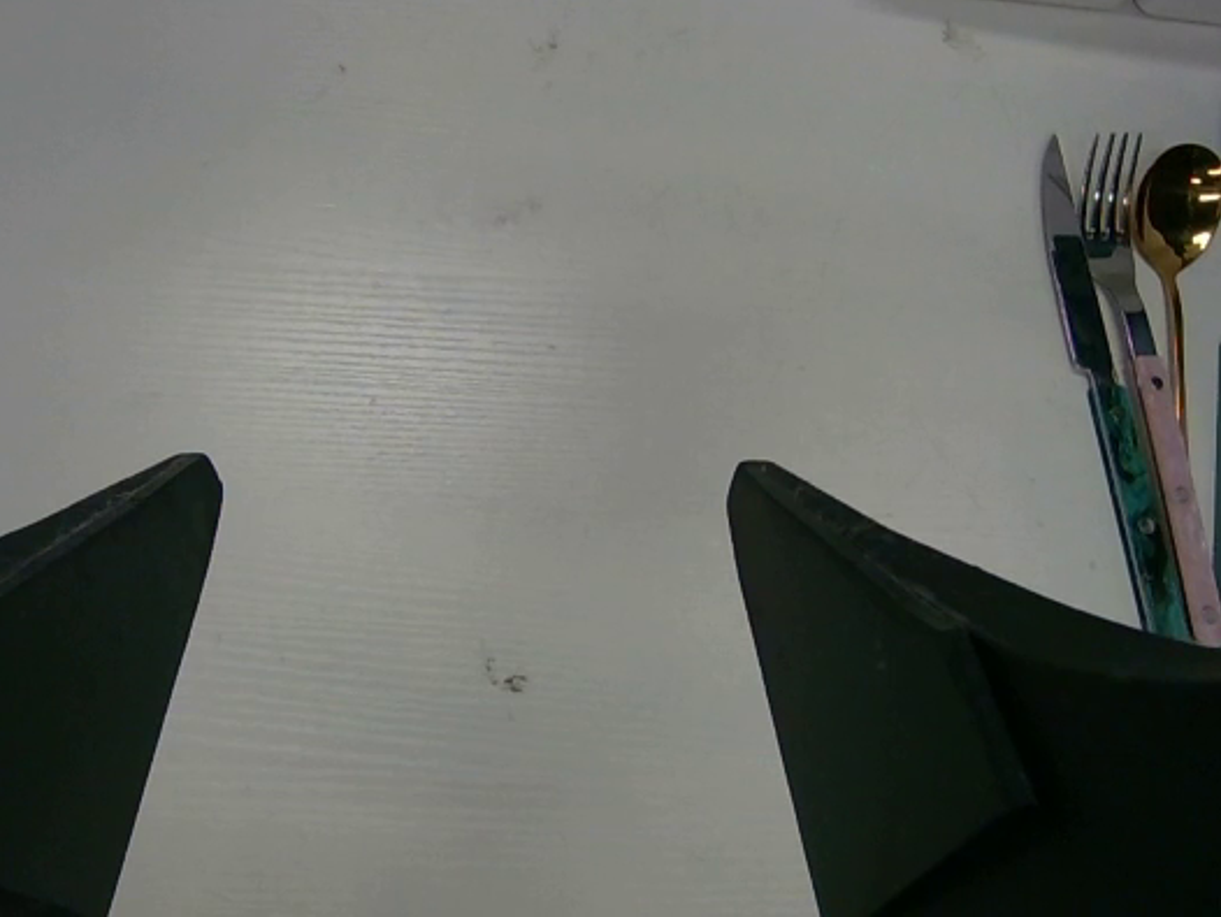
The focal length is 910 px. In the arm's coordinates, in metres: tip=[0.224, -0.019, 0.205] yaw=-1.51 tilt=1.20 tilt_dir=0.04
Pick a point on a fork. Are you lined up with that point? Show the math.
Fork: pixel (1106, 198)
Where the gripper would land if lowered straight down: (458, 583)
Error right in the image ~ 0.283 m
Error up in the image ~ 0.168 m
Image right, in the arm's axes = (cos(yaw), sin(yaw)) = (cos(-1.51), sin(-1.51)) = (0.061, -0.998)
Image up, in the arm's axes = (-sin(yaw), cos(yaw)) = (0.998, 0.061)
Move = error right * image right + error up * image up = 0.283 * (0.061, -0.998) + 0.168 * (0.998, 0.061) = (0.185, -0.272) m
New position = tip + move = (0.224, -0.019) + (0.185, -0.272) = (0.409, -0.291) m
Distance to move = sqrt(0.185**2 + (-0.272)**2) = 0.329 m
Lined up (within 0.02 m)? 0.329 >= 0.02, so no
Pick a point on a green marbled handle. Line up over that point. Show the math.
Green marbled handle: pixel (1131, 477)
Where the gripper would land if lowered straight down: (458, 583)
Error right in the image ~ 0.267 m
Error up in the image ~ 0.043 m
Image right, in the arm's axes = (cos(yaw), sin(yaw)) = (cos(-1.51), sin(-1.51)) = (0.061, -0.998)
Image up, in the arm's axes = (-sin(yaw), cos(yaw)) = (0.998, 0.061)
Move = error right * image right + error up * image up = 0.267 * (0.061, -0.998) + 0.043 * (0.998, 0.061) = (0.059, -0.264) m
New position = tip + move = (0.224, -0.019) + (0.059, -0.264) = (0.283, -0.283) m
Distance to move = sqrt(0.059**2 + (-0.264)**2) = 0.271 m
Lined up before the move (within 0.02 m)? 0.271 >= 0.02, so no
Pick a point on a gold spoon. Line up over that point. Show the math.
Gold spoon: pixel (1182, 191)
Where the gripper would land if lowered straight down: (458, 583)
Error right in the image ~ 0.302 m
Error up in the image ~ 0.162 m
Image right, in the arm's axes = (cos(yaw), sin(yaw)) = (cos(-1.51), sin(-1.51)) = (0.061, -0.998)
Image up, in the arm's axes = (-sin(yaw), cos(yaw)) = (0.998, 0.061)
Move = error right * image right + error up * image up = 0.302 * (0.061, -0.998) + 0.162 * (0.998, 0.061) = (0.180, -0.292) m
New position = tip + move = (0.224, -0.019) + (0.180, -0.292) = (0.404, -0.311) m
Distance to move = sqrt(0.180**2 + (-0.292)**2) = 0.343 m
Lined up before the move (within 0.02 m)? 0.343 >= 0.02, so no
